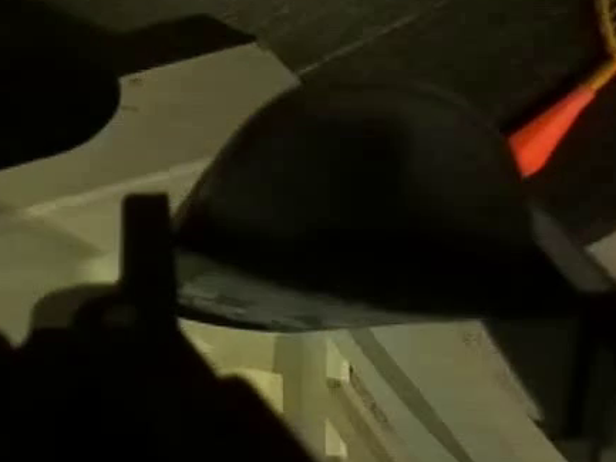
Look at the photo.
Operator: Is the surface at (290, 213) further away from the camera than the surface at (431, 401)?
Robot: No
Operator: Distance from camera: which is greater, the surface at (225, 296) or the surface at (596, 151)? Answer in a sentence.
Robot: I'd go with the surface at (596, 151).
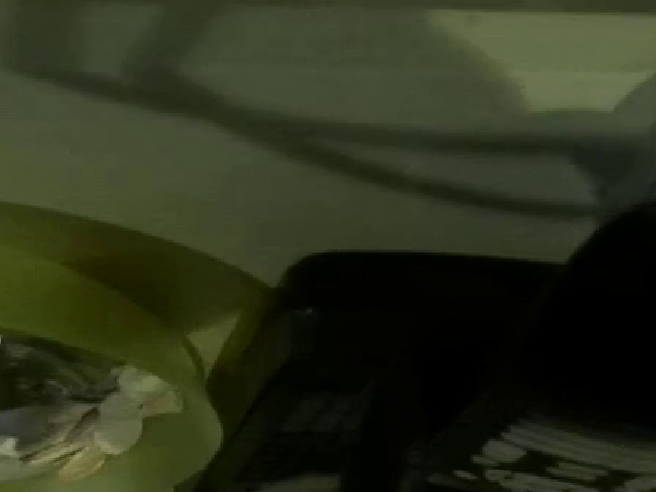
Operator: Is the surface at (303, 393) further away from the camera than the surface at (259, 47)?
Robot: Yes
Operator: Distance from camera: which is greater, the surface at (473, 217) or the surface at (596, 450)? Answer in a sentence.
Robot: I'd go with the surface at (473, 217).
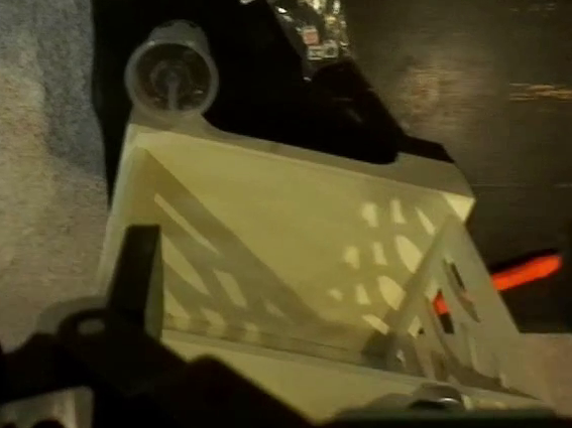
Operator: Is the surface at (508, 141) further away from the camera than the surface at (255, 367)?
Robot: Yes
Operator: Distance from camera: which is greater, the surface at (348, 115) or the surface at (174, 415)? Answer in a sentence.
Robot: I'd go with the surface at (348, 115).
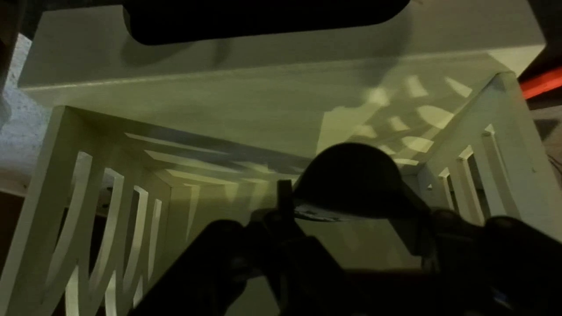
Operator: Is the surface at (92, 130) further away from the camera than the surface at (143, 282)?
Robot: No
Operator: Distance from camera: which is greater, the surface at (35, 265) or the surface at (74, 160)? Answer in a sentence.
Robot: I'd go with the surface at (74, 160).
